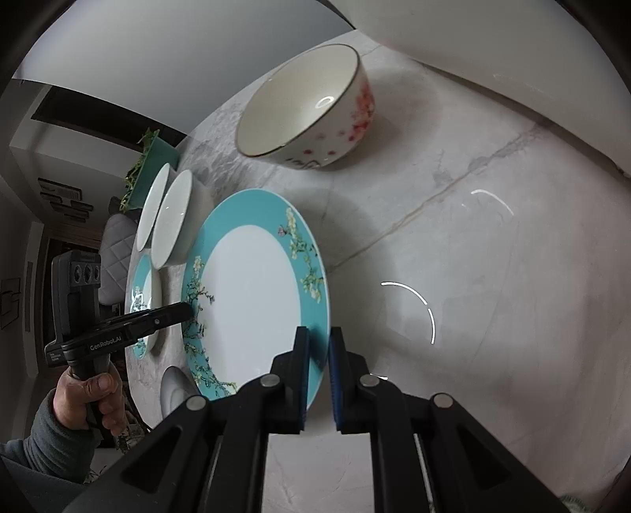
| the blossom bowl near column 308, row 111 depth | 189 mm |
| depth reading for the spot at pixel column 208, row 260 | 211 mm |
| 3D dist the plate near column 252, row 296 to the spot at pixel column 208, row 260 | 74 mm |
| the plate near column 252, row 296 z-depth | 171 mm |
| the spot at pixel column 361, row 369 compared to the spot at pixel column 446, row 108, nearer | The spot at pixel column 361, row 369 |
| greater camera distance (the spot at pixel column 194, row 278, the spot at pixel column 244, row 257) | The spot at pixel column 194, row 278 |
